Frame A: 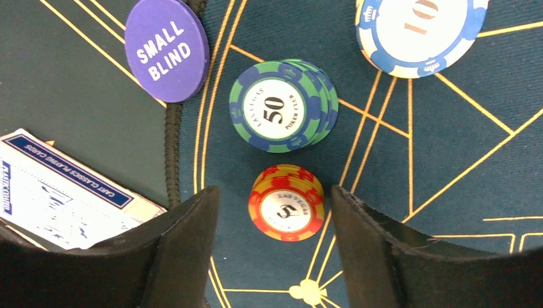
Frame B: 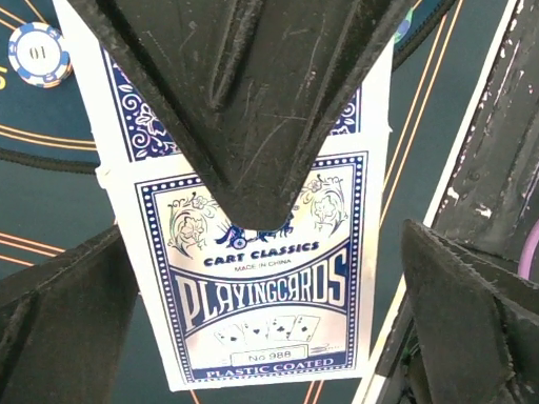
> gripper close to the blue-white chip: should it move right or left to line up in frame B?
Left
